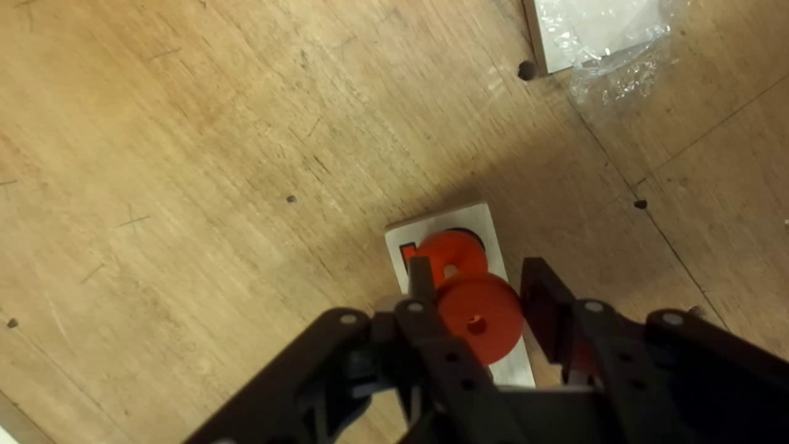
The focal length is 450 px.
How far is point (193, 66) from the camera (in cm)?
22.0
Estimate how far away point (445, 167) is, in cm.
22.9
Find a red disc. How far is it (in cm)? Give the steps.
Position in the image: (478, 298)
Edges: (450, 278), (515, 344)
Span in pixels = sqrt((515 - 450)^2 + (344 - 278)^2) = 93 px
True span: about 3.2 cm
Distance = focal length * true span / span in pixels = 450 * 3.2 / 93 = 15.5 cm
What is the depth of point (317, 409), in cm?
9.7
